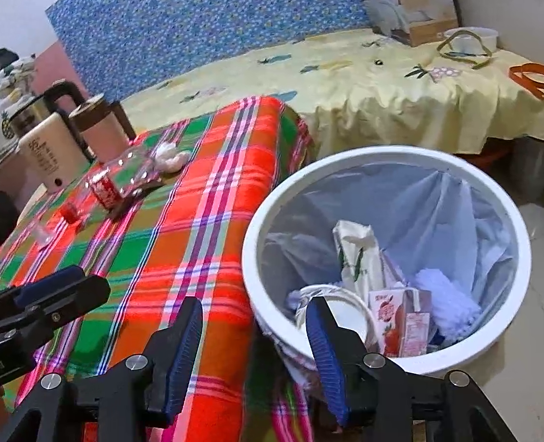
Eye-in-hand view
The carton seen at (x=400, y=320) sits 8.6 inches from the camera.
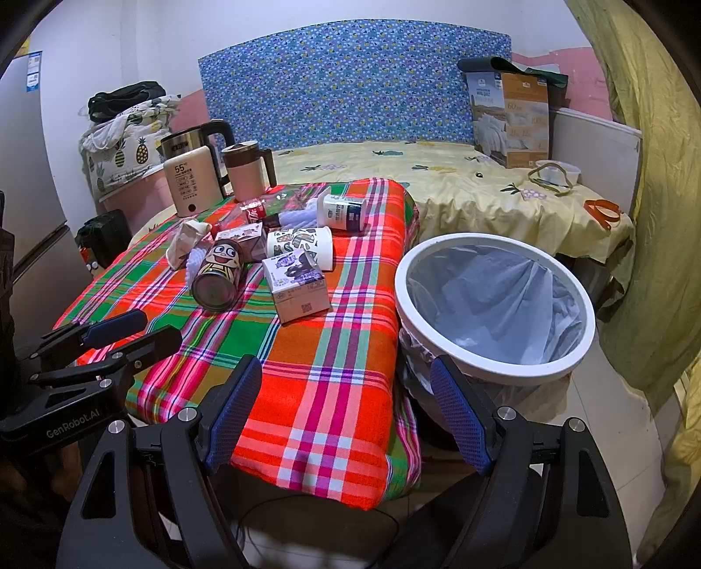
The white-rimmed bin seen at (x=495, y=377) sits 6.9 inches from the camera.
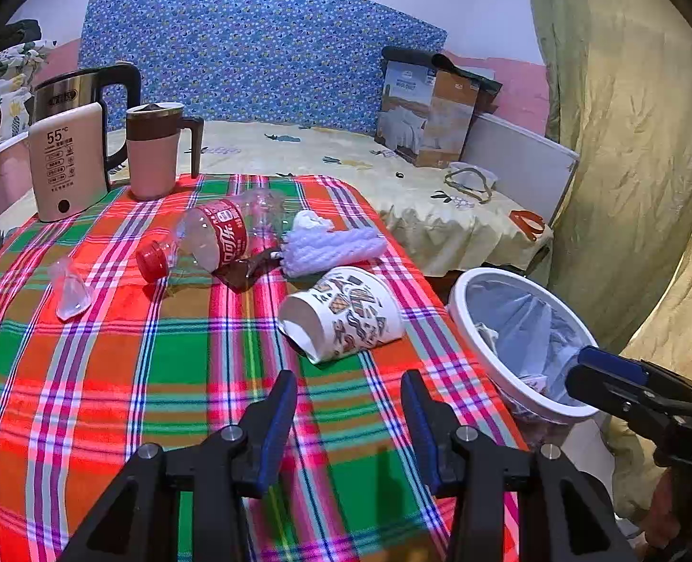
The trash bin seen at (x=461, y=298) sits 11.6 inches from the camera.
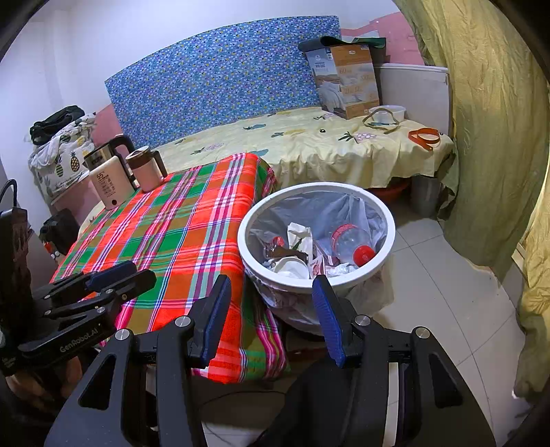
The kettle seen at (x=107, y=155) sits 20.5 inches from the camera.
